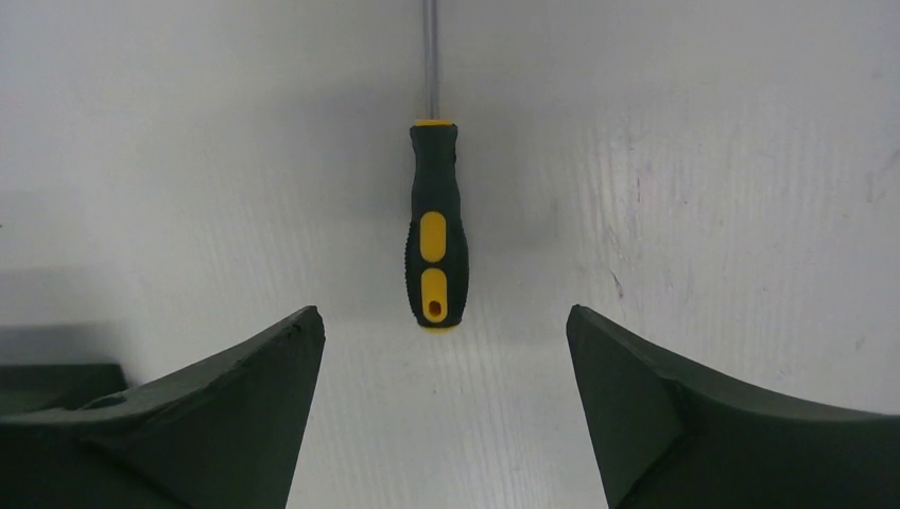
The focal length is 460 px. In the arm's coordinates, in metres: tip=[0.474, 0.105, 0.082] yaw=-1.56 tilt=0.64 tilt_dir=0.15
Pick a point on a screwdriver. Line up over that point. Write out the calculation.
Screwdriver: pixel (435, 239)
Going straight down, the gripper lands at: (454, 289)
Offset right in the image ~ -0.007 m
Offset up in the image ~ 0.019 m
Image right, in the arm's axes = (cos(yaw), sin(yaw)) = (cos(-1.56), sin(-1.56)) = (0.011, -1.000)
Image up, in the arm's axes = (-sin(yaw), cos(yaw)) = (1.000, 0.011)
Move = offset right * image right + offset up * image up = -0.007 * (0.011, -1.000) + 0.019 * (1.000, 0.011) = (0.019, 0.007) m
Target = tip + move = (0.474, 0.105) + (0.019, 0.007) = (0.493, 0.112) m
Length of the move = sqrt(0.019**2 + 0.007**2) = 0.02025 m
Lined up before moving (within 0.02 m)? 0.02025 >= 0.02, so no
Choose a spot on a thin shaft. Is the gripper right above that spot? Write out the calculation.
Thin shaft: pixel (429, 57)
Going straight down, the gripper lands at: (454, 289)
Offset right in the image ~ -0.011 m
Offset up in the image ~ 0.085 m
Image right, in the arm's axes = (cos(yaw), sin(yaw)) = (cos(-1.56), sin(-1.56)) = (0.011, -1.000)
Image up, in the arm's axes = (-sin(yaw), cos(yaw)) = (1.000, 0.011)
Move = offset right * image right + offset up * image up = -0.011 * (0.011, -1.000) + 0.085 * (1.000, 0.011) = (0.085, 0.012) m
Target = tip + move = (0.474, 0.105) + (0.085, 0.012) = (0.559, 0.117) m
Length of the move = sqrt(0.085**2 + 0.012**2) = 0.086 m
Lined up (within 0.02 m)? 0.086 >= 0.02, so no
